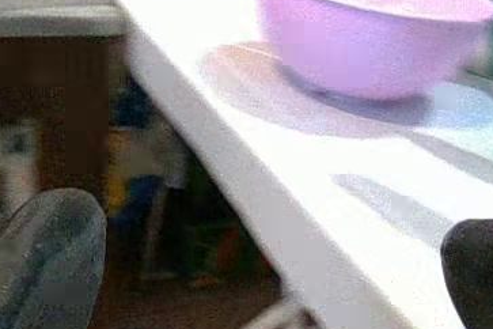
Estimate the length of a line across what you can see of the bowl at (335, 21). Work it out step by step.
Physical size ~ 12.2 cm
Edges: (258, 7), (475, 49)
Size in the image = sqrt((475 - 258)**2 + (49 - 7)**2) = 221 px
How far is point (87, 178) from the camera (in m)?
0.508
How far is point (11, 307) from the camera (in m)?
0.064
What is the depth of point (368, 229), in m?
0.227
